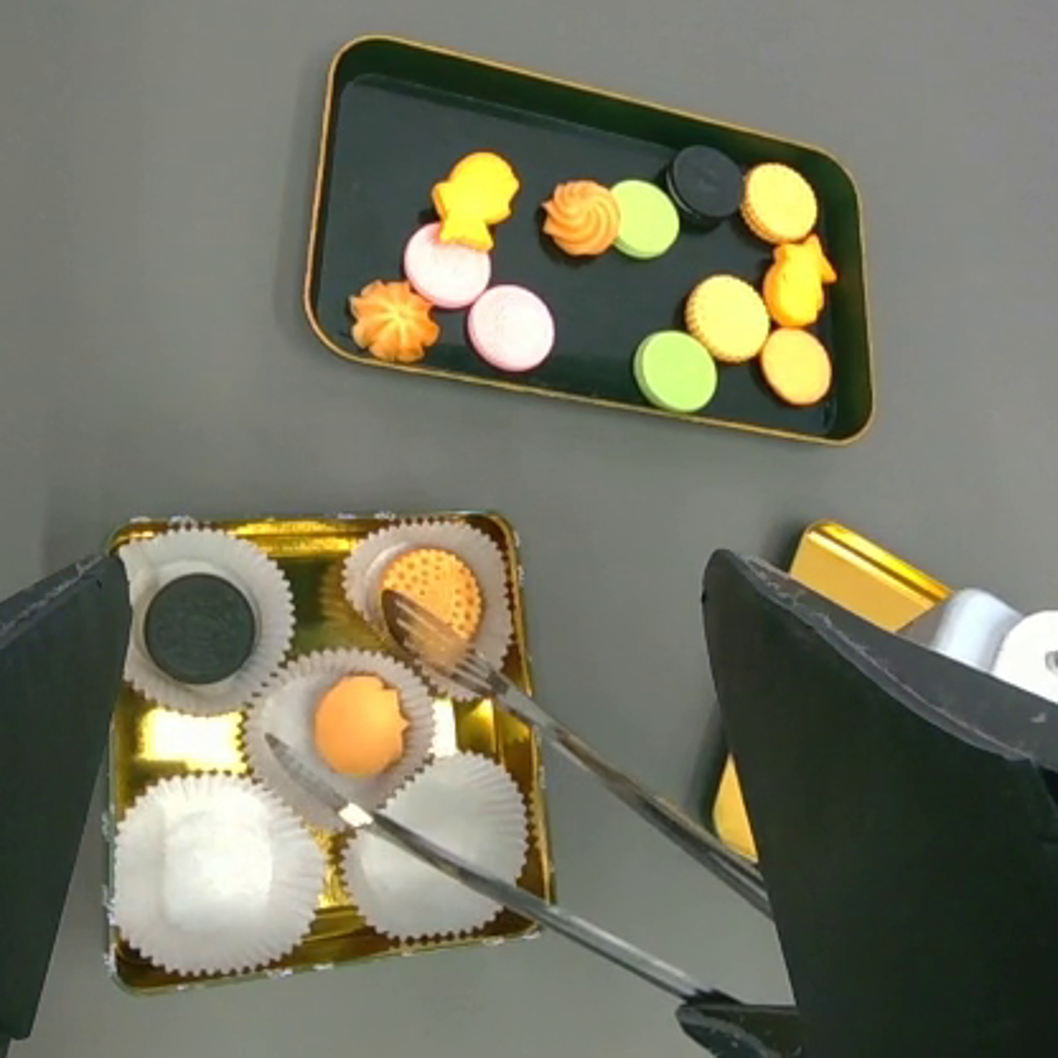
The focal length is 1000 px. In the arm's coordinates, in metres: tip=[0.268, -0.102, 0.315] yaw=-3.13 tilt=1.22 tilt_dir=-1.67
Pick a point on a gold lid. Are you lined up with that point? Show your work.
Gold lid: pixel (853, 576)
Spot straight below the gripper: (219, 709)
Offset right in the picture ~ 0.331 m
Offset up in the picture ~ 0.078 m
Picture right, in the arm's axes = (cos(yaw), sin(yaw)) = (cos(-3.13), sin(-3.13)) = (-1.000, -0.012)
Picture up, in the arm's axes = (-sin(yaw), cos(yaw)) = (0.012, -1.000)
Move = offset right * picture right + offset up * picture up = 0.331 * (-1.000, -0.012) + 0.078 * (0.012, -1.000) = (-0.330, -0.082) m
Goal = tip + move = (0.268, -0.102) + (-0.330, -0.082) = (-0.062, -0.184) m
Distance to move = sqrt((-0.330)**2 + (-0.082)**2) = 0.340 m
Lined up (within 0.02 m)? 0.340 >= 0.02, so no
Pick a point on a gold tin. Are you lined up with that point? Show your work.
Gold tin: pixel (179, 733)
Spot straight below the gripper: (219, 709)
Offset right in the picture ~ -0.015 m
Offset up in the picture ~ -0.010 m
Picture right, in the arm's axes = (cos(yaw), sin(yaw)) = (cos(-3.13), sin(-3.13)) = (-1.000, -0.012)
Picture up, in the arm's axes = (-sin(yaw), cos(yaw)) = (0.012, -1.000)
Move = offset right * picture right + offset up * picture up = -0.015 * (-1.000, -0.012) + (-0.010) * (0.012, -1.000) = (0.015, 0.010) m
Goal = tip + move = (0.268, -0.102) + (0.015, 0.010) = (0.283, -0.092) m
Distance to move = sqrt(0.015**2 + 0.010**2) = 0.018 m
Lined up (within 0.02 m)? 0.018 < 0.02, so yes
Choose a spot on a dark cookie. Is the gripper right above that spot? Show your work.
Dark cookie: pixel (194, 629)
Spot straight below the gripper: (219, 709)
Offset right in the picture ~ -0.013 m
Offset up in the picture ~ 0.031 m
Picture right, in the arm's axes = (cos(yaw), sin(yaw)) = (cos(-3.13), sin(-3.13)) = (-1.000, -0.012)
Picture up, in the arm's axes = (-sin(yaw), cos(yaw)) = (0.012, -1.000)
Move = offset right * picture right + offset up * picture up = -0.013 * (-1.000, -0.012) + 0.031 * (0.012, -1.000) = (0.013, -0.031) m
Goal = tip + move = (0.268, -0.102) + (0.013, -0.031) = (0.281, -0.133) m
Distance to move = sqrt(0.013**2 + (-0.031)**2) = 0.034 m
Lined up (within 0.02 m)? 0.034 >= 0.02, so no
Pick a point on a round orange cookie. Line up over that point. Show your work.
Round orange cookie: pixel (362, 723)
Spot straight below the gripper: (219, 709)
Offset right in the picture ~ 0.058 m
Offset up in the picture ~ -0.005 m
Picture right, in the arm's axes = (cos(yaw), sin(yaw)) = (cos(-3.13), sin(-3.13)) = (-1.000, -0.012)
Picture up, in the arm's axes = (-sin(yaw), cos(yaw)) = (0.012, -1.000)
Move = offset right * picture right + offset up * picture up = 0.058 * (-1.000, -0.012) + (-0.005) * (0.012, -1.000) = (-0.058, 0.004) m
Goal = tip + move = (0.268, -0.102) + (-0.058, 0.004) = (0.210, -0.098) m
Distance to move = sqrt((-0.058)**2 + 0.004**2) = 0.058 m
Lined up before moving (within 0.02 m)? 0.058 >= 0.02, so no
